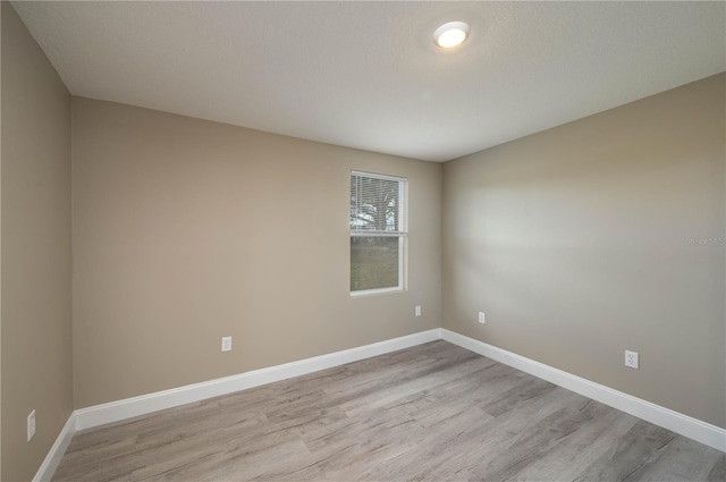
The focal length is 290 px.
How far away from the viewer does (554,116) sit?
2.49 metres

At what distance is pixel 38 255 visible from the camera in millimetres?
1577

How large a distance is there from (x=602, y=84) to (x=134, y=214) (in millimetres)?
3498

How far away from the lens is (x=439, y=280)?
3994 mm

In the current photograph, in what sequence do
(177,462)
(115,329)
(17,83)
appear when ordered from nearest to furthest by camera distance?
(17,83)
(177,462)
(115,329)

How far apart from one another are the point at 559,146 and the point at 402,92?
66.6 inches

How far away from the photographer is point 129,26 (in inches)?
56.6

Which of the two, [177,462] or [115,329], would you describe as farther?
[115,329]

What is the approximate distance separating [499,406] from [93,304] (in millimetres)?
3213

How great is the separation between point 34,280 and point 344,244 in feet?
7.49

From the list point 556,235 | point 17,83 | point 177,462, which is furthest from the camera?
point 556,235

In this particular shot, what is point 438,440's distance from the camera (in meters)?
1.99

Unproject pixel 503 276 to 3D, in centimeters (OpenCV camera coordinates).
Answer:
(154, 39, 321)

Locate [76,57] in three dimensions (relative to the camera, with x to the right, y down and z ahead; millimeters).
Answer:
(-1637, -1050, 1670)

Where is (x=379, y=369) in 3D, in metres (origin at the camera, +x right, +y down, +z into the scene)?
(0.17, 1.35, 3.07)

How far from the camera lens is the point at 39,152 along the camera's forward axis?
1.60 meters

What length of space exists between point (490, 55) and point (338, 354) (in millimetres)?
2904

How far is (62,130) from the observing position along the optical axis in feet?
6.31

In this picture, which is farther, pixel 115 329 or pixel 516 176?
pixel 516 176

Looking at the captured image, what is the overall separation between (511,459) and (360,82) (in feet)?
8.49

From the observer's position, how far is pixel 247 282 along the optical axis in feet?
8.82

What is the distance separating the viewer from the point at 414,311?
3764mm

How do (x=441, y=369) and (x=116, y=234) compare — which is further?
(x=441, y=369)
